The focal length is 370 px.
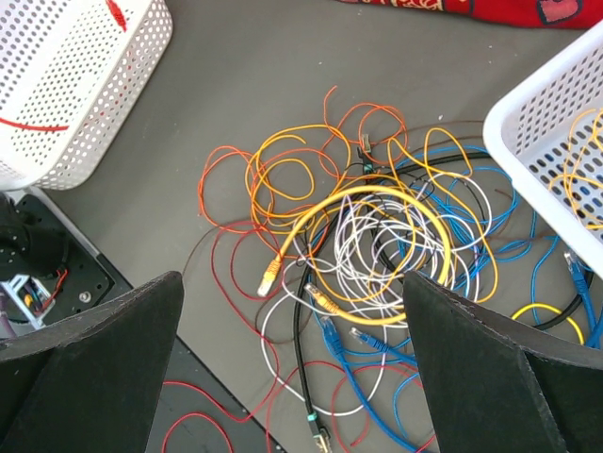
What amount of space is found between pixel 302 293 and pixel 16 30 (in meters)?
0.56

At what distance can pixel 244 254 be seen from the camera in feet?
1.47

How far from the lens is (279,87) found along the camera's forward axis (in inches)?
19.10

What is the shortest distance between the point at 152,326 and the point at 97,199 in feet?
1.51

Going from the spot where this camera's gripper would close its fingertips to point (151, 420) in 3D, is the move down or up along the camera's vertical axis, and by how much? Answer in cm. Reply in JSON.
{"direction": "down", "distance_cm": 4.1}

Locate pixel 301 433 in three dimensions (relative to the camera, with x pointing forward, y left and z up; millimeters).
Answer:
(395, -1, -220)

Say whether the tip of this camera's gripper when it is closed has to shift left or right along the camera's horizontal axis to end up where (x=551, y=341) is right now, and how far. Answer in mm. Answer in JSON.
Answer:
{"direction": "right", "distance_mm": 59}

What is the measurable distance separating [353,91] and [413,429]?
0.39 metres

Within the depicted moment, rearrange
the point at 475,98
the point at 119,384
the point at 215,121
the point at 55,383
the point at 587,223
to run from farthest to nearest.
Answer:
the point at 215,121 > the point at 475,98 > the point at 587,223 > the point at 119,384 > the point at 55,383

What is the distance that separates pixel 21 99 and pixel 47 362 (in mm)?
663

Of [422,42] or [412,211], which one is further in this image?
[422,42]

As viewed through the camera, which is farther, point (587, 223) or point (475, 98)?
point (475, 98)

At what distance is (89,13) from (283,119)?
0.38 metres

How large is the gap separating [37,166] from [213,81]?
0.943 ft

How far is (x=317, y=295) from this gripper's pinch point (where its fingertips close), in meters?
0.27

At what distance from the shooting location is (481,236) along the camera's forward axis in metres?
0.39

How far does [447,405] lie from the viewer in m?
0.11

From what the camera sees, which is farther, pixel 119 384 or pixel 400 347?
pixel 400 347

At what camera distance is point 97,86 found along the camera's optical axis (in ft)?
1.43

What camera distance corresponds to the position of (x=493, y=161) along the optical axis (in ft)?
1.35

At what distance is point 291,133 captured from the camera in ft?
1.54

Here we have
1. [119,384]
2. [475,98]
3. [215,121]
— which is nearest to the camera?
[119,384]

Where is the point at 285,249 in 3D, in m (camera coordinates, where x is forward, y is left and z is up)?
(0.429, 0.018, -0.023)

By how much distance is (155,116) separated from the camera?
514 mm

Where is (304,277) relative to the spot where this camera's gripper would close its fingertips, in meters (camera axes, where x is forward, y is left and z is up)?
(0.272, -0.008, -0.035)

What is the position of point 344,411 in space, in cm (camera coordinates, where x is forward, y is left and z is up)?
(39.1, -4.6, -19.3)

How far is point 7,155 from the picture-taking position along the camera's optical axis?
1.788ft
